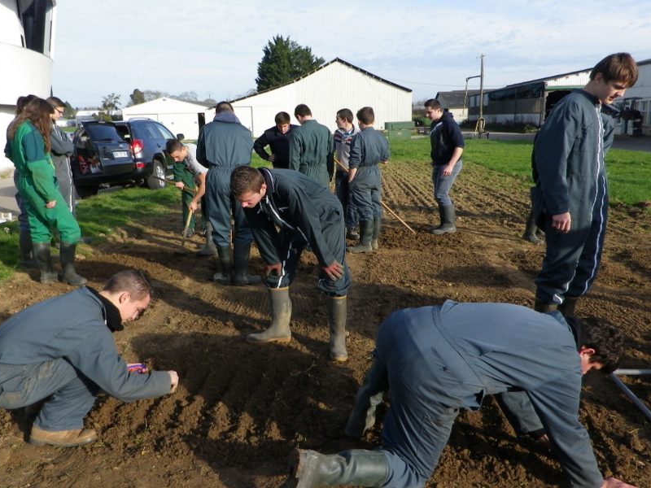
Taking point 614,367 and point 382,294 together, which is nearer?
point 614,367

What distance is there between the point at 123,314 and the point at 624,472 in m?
2.86

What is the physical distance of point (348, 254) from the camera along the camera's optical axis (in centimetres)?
716

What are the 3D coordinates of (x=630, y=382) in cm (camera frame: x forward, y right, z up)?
(383, 208, -95)

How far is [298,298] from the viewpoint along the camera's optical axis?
5582 millimetres

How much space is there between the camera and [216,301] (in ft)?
18.3

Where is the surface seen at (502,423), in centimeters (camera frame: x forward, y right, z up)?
(342, 108, -110)

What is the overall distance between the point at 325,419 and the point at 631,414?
1.90 meters

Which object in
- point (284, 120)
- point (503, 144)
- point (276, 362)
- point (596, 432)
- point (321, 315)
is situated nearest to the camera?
point (596, 432)

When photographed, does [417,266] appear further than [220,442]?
Yes

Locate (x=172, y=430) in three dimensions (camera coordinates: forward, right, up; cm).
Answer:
(337, -93, -113)

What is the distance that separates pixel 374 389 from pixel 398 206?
25.5 feet

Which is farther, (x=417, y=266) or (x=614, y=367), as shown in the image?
(x=417, y=266)

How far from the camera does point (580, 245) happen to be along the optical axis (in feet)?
12.9

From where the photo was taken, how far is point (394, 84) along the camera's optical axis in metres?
46.3

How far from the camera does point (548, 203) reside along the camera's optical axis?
12.6 feet

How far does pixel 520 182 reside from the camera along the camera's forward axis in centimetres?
1317

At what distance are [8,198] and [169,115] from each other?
3545 cm

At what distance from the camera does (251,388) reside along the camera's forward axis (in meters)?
3.85

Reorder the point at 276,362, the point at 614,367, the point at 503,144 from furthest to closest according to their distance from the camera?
the point at 503,144
the point at 276,362
the point at 614,367

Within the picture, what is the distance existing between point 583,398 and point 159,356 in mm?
3070

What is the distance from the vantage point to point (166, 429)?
3.39 metres

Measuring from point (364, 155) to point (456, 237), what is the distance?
1.89 m
